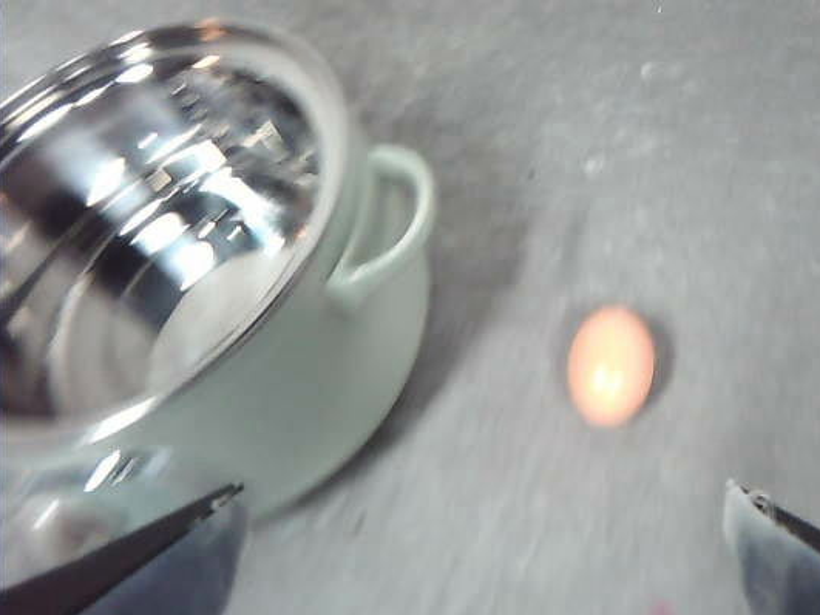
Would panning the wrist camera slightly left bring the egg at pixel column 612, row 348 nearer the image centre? No
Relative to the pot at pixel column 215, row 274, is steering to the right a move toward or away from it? Away from
